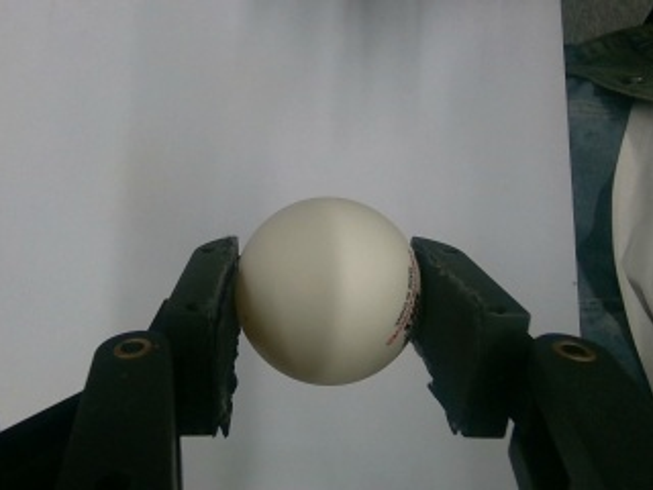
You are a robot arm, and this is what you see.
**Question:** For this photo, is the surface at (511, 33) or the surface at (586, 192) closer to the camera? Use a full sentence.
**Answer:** Checking the surface at (511, 33) against the surface at (586, 192), the one with less depth is the surface at (511, 33).

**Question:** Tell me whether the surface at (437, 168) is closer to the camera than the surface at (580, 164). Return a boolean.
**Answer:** True

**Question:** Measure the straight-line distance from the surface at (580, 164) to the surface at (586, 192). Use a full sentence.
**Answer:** Going straight from the surface at (580, 164) to the surface at (586, 192) covers 2.4 centimeters.

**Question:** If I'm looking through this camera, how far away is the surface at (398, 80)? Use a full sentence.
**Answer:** The range from the camera to the surface at (398, 80) is 32.9 centimeters.

